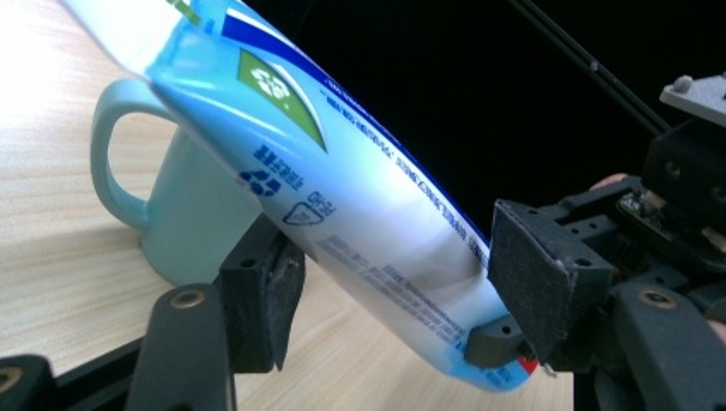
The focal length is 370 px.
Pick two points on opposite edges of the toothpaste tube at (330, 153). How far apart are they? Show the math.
Physical size ≈ 3.2 cm
Endpoints: (268, 217), (368, 116)
Size in the image = sqrt((368 - 268)^2 + (217 - 116)^2) = 142 px
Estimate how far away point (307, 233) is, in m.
0.08
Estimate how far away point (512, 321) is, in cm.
13.3
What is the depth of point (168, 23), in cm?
6.6
